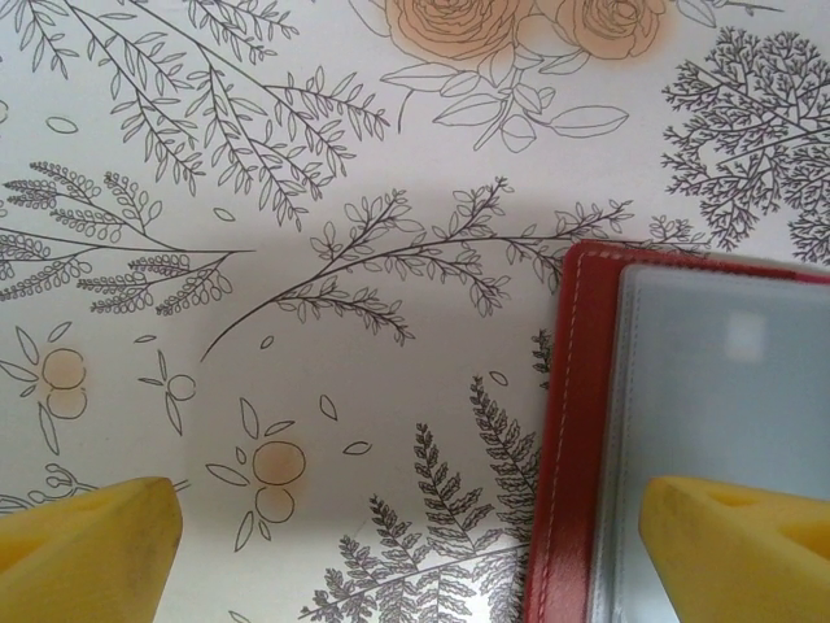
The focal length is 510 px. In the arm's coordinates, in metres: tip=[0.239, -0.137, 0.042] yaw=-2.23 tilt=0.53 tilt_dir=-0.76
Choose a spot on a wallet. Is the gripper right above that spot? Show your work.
Wallet: pixel (638, 308)
Going straight down, the gripper lands at: (420, 461)
Offset right in the picture ≈ 0.052 m
Offset up in the picture ≈ 0.037 m
Picture right, in the arm's axes = (cos(yaw), sin(yaw)) = (cos(-2.23), sin(-2.23)) = (-0.612, -0.790)
Picture up, in the arm's axes = (-sin(yaw), cos(yaw)) = (0.790, -0.612)
Move = offset right · picture right + offset up · picture up = 0.052 · (-0.612, -0.790) + 0.037 · (0.790, -0.612) = (-0.003, -0.064) m
Goal = tip + move = (0.239, -0.137) + (-0.003, -0.064) = (0.236, -0.201) m
Distance to move = √((-0.003)² + (-0.064)²) = 0.064 m
Lined up (within 0.02 m)? 0.064 ≥ 0.02, so no
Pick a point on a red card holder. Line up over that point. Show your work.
Red card holder: pixel (558, 587)
Going straight down, the gripper lands at: (420, 461)
Offset right in the picture ≈ 0.032 m
Offset up in the picture ≈ -0.030 m
Picture right, in the arm's axes = (cos(yaw), sin(yaw)) = (cos(-2.23), sin(-2.23)) = (-0.612, -0.790)
Picture up, in the arm's axes = (-sin(yaw), cos(yaw)) = (0.790, -0.612)
Move = offset right · picture right + offset up · picture up = 0.032 · (-0.612, -0.790) + (-0.030) · (0.790, -0.612) = (-0.043, -0.007) m
Goal = tip + move = (0.239, -0.137) + (-0.043, -0.007) = (0.196, -0.144) m
Distance to move = √((-0.043)² + (-0.007)²) = 0.044 m
Lined up before moving (within 0.02 m)? 0.044 ≥ 0.02, so no
